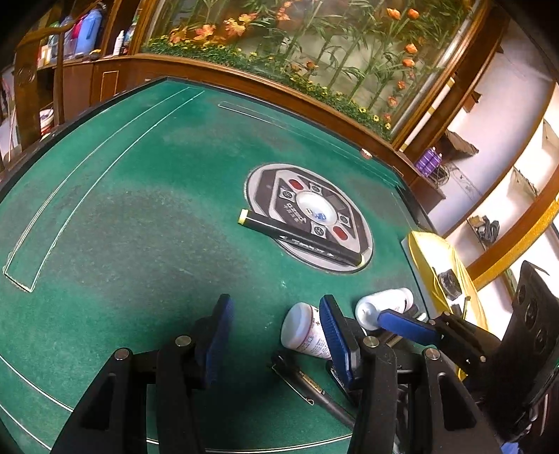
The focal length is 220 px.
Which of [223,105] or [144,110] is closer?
[144,110]

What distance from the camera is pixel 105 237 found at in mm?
136

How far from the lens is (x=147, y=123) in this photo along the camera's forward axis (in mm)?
265

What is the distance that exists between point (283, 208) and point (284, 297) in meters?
0.113

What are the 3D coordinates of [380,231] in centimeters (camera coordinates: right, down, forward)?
(16.6, 0.6, 33.1)

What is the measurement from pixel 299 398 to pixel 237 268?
0.379 feet

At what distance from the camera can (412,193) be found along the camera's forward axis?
1.929ft

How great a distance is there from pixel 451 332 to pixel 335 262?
14.5 cm

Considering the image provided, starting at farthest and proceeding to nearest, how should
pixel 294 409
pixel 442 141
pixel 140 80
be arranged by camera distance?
pixel 442 141 > pixel 140 80 > pixel 294 409

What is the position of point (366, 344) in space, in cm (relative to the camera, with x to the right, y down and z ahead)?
(3.4, 4.5, 7.1)

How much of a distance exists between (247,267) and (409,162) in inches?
61.93

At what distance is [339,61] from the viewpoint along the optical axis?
3.230 ft

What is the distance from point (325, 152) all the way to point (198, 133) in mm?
281

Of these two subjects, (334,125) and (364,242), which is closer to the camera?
(364,242)

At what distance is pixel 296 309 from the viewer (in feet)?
0.472

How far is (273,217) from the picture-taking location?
236mm

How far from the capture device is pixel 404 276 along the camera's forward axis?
0.928 feet

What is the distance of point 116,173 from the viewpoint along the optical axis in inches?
7.12

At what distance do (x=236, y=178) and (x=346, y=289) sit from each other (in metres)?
0.180

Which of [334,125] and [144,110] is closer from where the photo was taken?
[144,110]

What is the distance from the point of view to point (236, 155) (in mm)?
293

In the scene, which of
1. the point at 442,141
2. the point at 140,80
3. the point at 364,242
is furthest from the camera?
the point at 442,141

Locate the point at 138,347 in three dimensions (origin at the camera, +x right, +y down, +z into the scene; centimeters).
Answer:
(-9.0, 7.5, 10.1)
